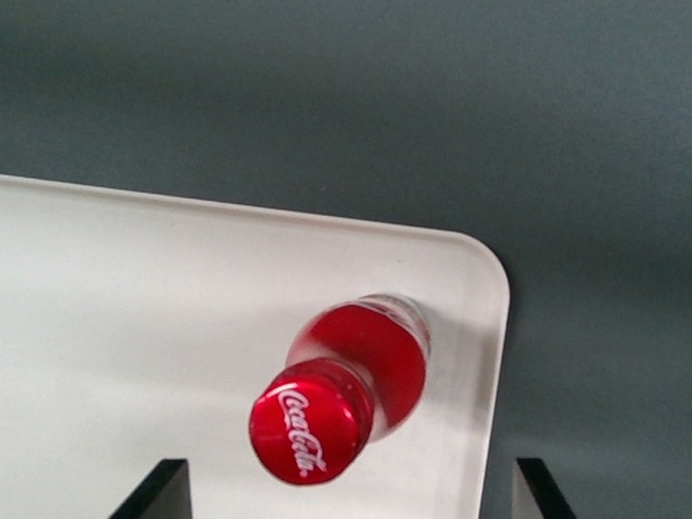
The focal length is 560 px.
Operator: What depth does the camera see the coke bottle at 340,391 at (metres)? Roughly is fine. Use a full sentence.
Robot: The camera sees the coke bottle at 340,391 at a depth of 0.16 metres.
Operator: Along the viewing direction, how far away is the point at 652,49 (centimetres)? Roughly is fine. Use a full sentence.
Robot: In this image, the depth of the point at 652,49 is roughly 30 centimetres.
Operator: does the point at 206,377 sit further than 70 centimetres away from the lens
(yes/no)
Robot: No.
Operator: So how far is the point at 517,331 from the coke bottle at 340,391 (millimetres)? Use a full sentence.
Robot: The point at 517,331 and the coke bottle at 340,391 sit about 178 millimetres from each other.
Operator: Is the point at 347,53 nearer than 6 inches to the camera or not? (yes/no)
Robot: No.
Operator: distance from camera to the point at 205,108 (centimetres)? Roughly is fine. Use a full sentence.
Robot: In camera coordinates, the point at 205,108 has a depth of 33 centimetres.
